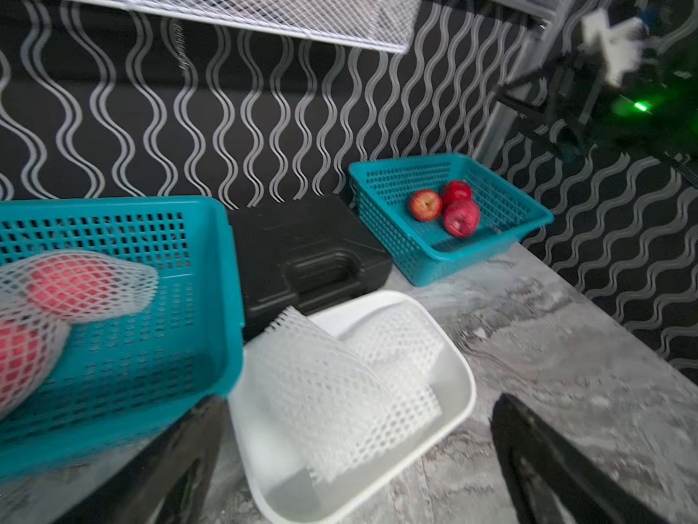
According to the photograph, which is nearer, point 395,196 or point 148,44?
point 148,44

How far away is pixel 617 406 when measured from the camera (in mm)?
411

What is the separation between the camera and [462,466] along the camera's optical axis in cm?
32.5

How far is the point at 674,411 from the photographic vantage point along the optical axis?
420mm

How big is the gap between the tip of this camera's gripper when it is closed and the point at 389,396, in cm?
19.5

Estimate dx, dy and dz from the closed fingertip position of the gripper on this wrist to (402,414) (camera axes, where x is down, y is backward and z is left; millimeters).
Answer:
(90, -188, -48)

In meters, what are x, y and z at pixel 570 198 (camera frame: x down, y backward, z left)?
(-0.129, -0.604, -0.477)

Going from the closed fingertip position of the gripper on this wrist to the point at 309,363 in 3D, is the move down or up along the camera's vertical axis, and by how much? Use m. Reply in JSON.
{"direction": "down", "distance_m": 0.046}

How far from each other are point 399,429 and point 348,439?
0.050 metres

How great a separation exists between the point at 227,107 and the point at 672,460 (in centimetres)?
72.6

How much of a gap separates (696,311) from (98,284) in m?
0.877

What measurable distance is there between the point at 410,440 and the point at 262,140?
0.419 m

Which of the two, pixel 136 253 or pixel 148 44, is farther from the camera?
pixel 136 253

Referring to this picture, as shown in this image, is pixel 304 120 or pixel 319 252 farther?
pixel 304 120

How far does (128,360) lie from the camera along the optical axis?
33.8 cm

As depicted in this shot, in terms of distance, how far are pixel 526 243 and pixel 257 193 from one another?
637 mm

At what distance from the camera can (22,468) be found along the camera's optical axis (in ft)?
0.626

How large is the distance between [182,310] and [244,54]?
0.316 m

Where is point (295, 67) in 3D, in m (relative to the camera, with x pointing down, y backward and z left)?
(-0.258, -0.408, 0.076)

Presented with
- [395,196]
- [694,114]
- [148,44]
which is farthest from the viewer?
[395,196]

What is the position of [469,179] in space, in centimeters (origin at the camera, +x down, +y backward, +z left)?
(-18.8, -68.7, -29.0)

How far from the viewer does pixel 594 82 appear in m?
0.283

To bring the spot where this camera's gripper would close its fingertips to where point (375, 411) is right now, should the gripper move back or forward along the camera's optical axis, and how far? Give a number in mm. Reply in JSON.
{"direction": "forward", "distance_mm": 170}

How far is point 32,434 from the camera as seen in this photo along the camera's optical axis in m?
0.280

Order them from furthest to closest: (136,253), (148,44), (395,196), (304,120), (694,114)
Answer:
(395,196), (304,120), (136,253), (148,44), (694,114)

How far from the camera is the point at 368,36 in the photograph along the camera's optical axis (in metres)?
0.302

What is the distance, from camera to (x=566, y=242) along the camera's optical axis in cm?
62.9
